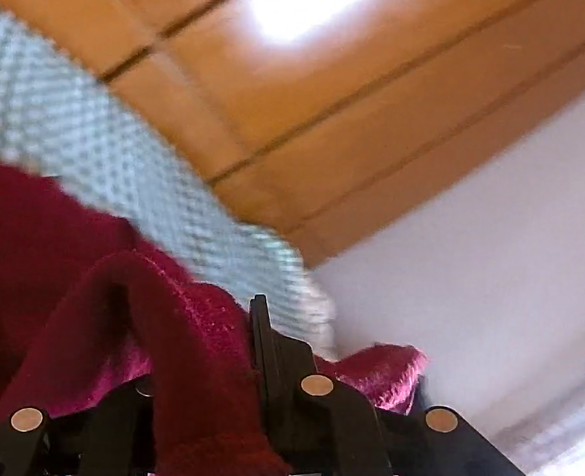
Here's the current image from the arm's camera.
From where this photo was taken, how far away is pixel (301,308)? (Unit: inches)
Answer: About 46.0 in.
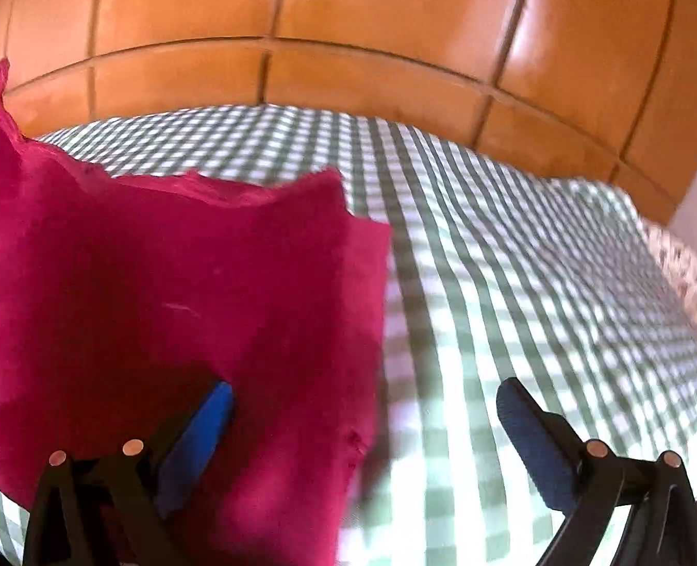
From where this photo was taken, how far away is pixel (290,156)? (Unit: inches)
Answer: About 12.5 in.
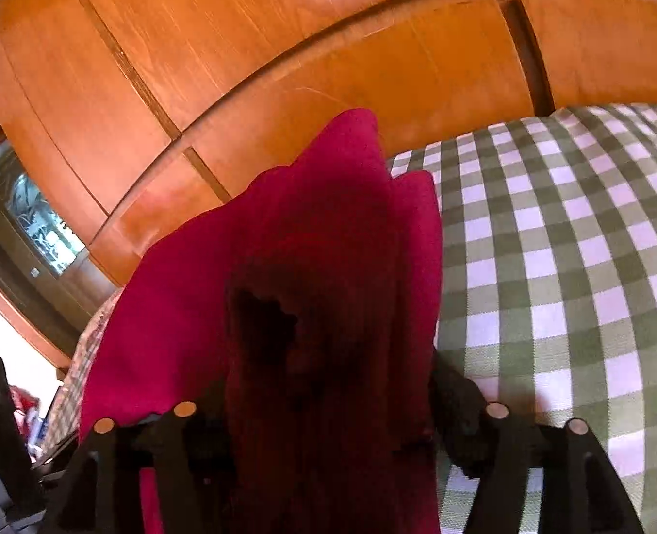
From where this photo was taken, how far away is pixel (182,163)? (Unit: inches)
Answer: About 15.2 in.
